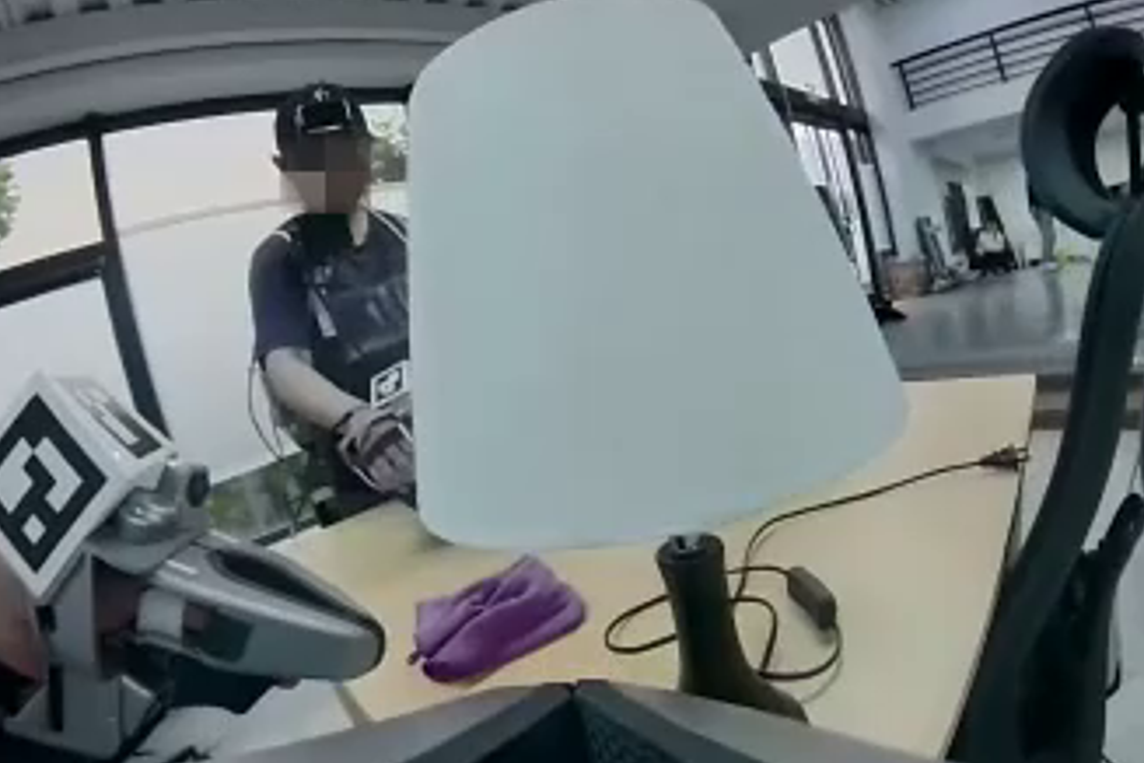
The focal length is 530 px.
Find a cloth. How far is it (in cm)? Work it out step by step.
Pixel: (495, 614)
Edge pixels: (415, 655), (573, 589)
Apparent span = sqrt((573 - 415)^2 + (655 - 589)^2) = 171 px
True span ≈ 14.5 cm
Distance = focal length * true span / apparent span = 530 * 14.5 / 171 = 44.9 cm
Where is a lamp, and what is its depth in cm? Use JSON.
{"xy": [638, 278], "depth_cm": 14.1}
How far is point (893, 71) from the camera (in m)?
5.081
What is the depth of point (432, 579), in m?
0.611
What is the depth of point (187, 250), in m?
2.065
